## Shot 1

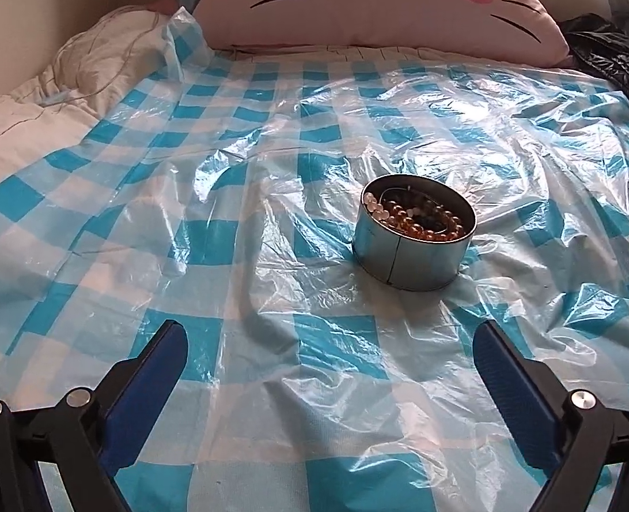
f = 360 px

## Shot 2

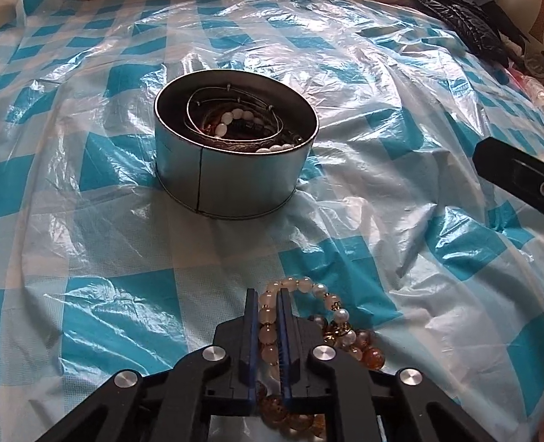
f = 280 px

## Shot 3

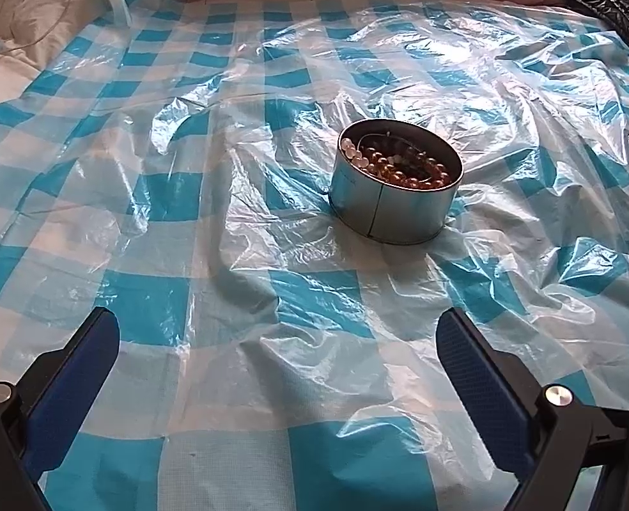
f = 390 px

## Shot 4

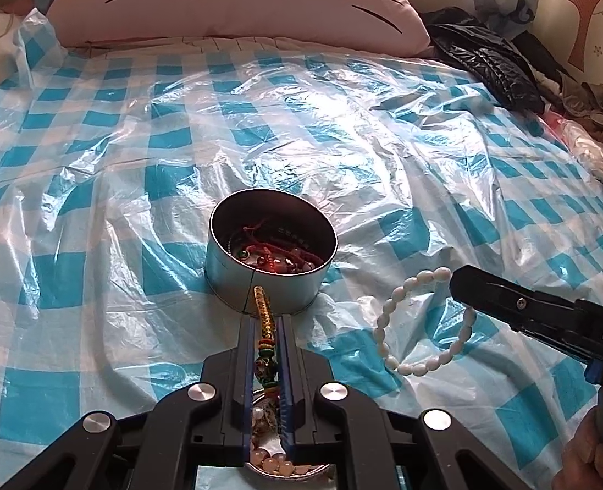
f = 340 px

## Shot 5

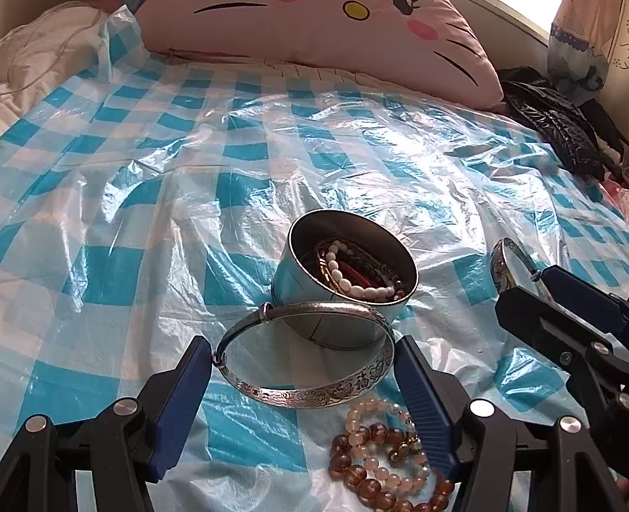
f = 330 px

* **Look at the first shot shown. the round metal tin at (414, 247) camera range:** 10 inches
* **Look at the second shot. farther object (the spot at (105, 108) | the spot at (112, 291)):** the spot at (105, 108)
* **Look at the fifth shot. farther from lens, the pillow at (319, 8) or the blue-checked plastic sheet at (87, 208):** the pillow
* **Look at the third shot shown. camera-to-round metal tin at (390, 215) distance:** 10 inches
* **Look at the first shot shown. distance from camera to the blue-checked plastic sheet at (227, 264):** 11 inches
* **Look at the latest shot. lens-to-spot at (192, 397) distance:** 4 inches
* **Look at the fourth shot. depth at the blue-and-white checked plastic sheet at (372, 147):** 17 inches
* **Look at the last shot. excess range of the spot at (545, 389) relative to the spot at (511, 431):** 6 inches
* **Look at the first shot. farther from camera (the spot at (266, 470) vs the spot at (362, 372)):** the spot at (362, 372)
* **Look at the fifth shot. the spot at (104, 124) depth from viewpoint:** 15 inches
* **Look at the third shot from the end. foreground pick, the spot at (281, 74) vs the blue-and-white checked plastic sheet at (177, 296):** the blue-and-white checked plastic sheet at (177, 296)
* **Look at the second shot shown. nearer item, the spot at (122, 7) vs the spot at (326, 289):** the spot at (326, 289)
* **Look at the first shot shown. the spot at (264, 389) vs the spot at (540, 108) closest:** the spot at (264, 389)
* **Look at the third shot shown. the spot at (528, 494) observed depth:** 2 inches
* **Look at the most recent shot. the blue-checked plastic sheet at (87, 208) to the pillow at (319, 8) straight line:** 30 inches
